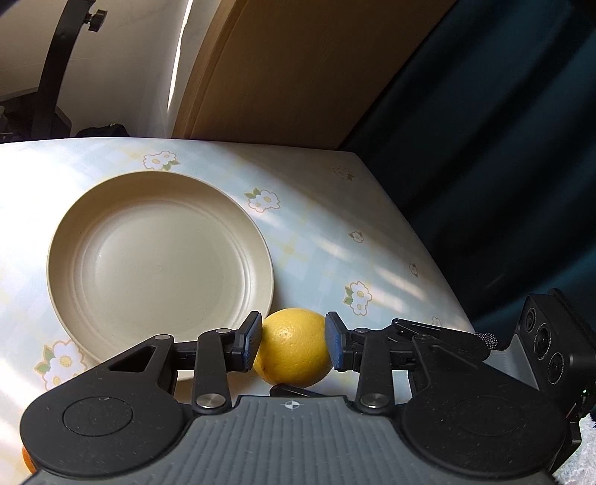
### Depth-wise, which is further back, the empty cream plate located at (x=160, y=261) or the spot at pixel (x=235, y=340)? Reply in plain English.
I'd go with the empty cream plate located at (x=160, y=261).

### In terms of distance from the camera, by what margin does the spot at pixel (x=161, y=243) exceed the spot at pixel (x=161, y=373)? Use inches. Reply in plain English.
My estimate is 6.7 in.

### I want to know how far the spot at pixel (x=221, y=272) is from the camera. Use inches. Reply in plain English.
I'd estimate 10.1 in.

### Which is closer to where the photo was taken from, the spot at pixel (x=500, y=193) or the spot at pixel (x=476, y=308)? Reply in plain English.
Pretty sure it's the spot at pixel (x=500, y=193).

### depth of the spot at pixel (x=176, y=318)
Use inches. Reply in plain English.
Close to 8.4 in.

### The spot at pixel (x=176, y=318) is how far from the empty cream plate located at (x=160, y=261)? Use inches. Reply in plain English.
Roughly 2.2 in in a straight line.

